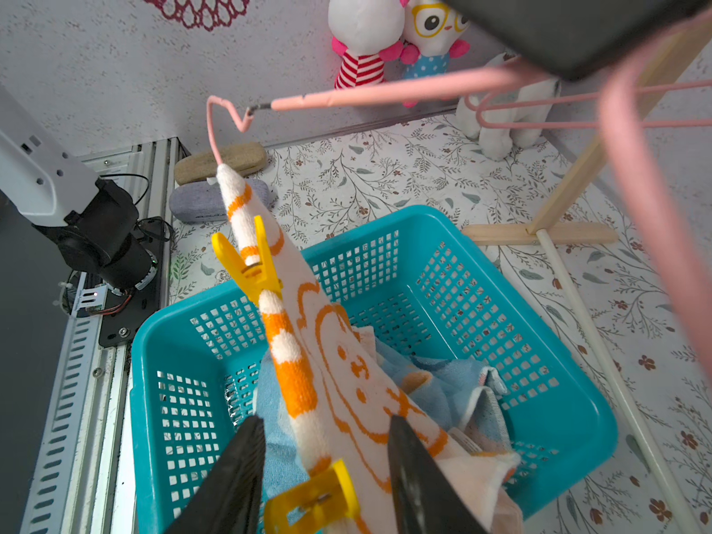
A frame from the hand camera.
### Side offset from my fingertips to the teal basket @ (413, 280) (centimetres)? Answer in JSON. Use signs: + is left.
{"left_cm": -11.7}

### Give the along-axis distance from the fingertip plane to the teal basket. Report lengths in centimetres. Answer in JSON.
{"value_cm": 29.3}

